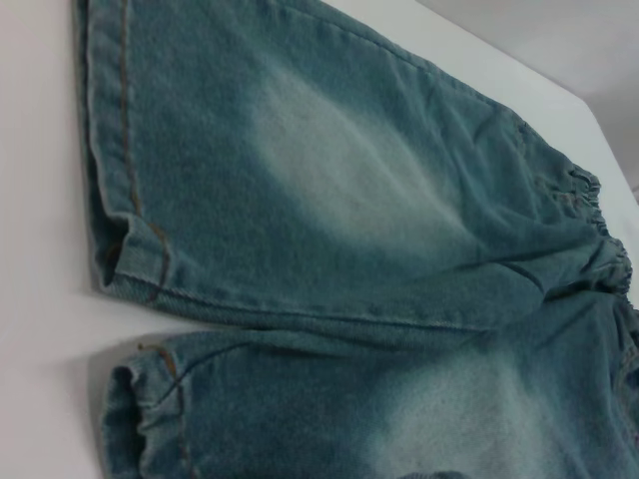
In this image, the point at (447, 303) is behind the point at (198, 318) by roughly 6.3 centimeters.
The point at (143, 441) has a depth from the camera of 17.0 centimeters.
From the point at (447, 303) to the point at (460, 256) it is 9.4 centimeters.
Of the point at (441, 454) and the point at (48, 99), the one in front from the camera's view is the point at (48, 99).
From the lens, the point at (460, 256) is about 35.5 centimeters away.
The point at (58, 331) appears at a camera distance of 17.5 centimeters.
